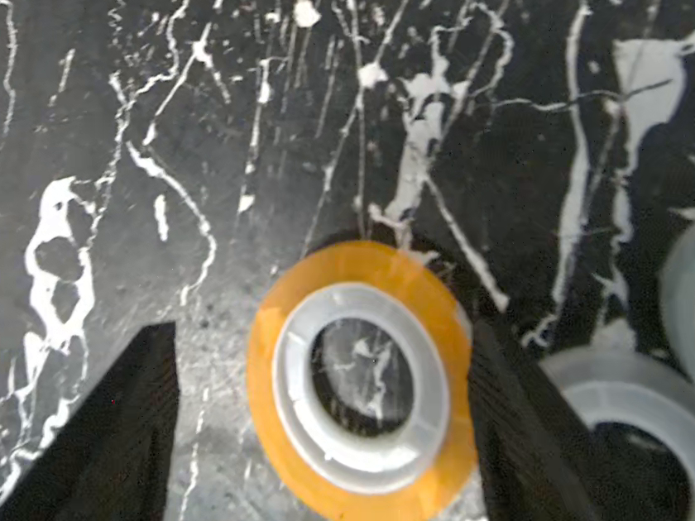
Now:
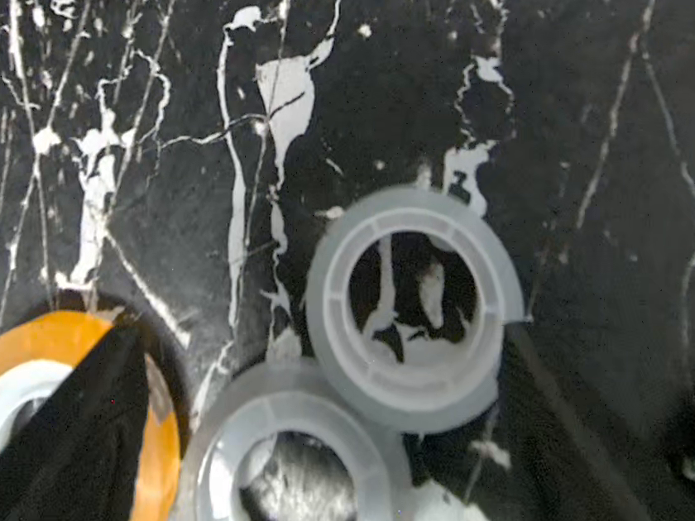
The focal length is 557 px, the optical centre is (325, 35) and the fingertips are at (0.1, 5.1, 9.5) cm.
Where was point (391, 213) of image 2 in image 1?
out of view
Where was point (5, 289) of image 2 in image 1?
[317, 208]
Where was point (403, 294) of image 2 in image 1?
out of view
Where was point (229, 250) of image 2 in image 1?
[562, 224]
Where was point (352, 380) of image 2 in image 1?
out of view
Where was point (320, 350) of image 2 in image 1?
[686, 354]
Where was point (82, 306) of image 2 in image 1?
[394, 242]
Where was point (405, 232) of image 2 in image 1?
out of view
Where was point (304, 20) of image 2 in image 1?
[681, 2]
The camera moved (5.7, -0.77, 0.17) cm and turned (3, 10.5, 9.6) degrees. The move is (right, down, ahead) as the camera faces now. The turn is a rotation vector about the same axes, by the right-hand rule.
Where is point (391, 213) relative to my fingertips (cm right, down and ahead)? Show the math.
Same point in image 1: out of view, so can't triangulate
Depth ≈ 11.7 cm
Right of the camera ≈ 1.4 cm
Down from the camera ≈ 3.5 cm
From the fingertips = (right, down, depth) − fingertips = (1.4, 3.5, 11.7) − (0.1, 5.1, 9.5) = (1.3, -1.6, 2.2) cm
Would closing now pinch that exact spot? no
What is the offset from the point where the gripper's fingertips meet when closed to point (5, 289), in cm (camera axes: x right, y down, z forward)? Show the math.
Same point in image 1: (317, 208)
Lens distortion: small
Without the rotation = (317, 208) rotated by (-3, -10.5, -9.6) degrees = (246, 251)
Disparity in x = 246 − 5 = 241 px
Pixels from centre = 246 − 325 = -79 px
Depth = (focal length × move right − pixels from centre × move ahead) ÷ disparity = (557 × 5.7 − (-79) × 0.17) ÷ 241 = (3174.9 − (-13.43)) ÷ 241 = 3188.33 ÷ 241 = 13.2 cm
Right of the camera ≈ -7.6 cm
Down from the camera ≈ 5.6 cm
From the fingertips = (right, down, depth) − fingertips = (-7.6, 5.6, 13.2) − (0.1, 5.1, 9.5) = (-7.7, 0.5, 3.7) cm
Would closing now pinch that exact spot? no
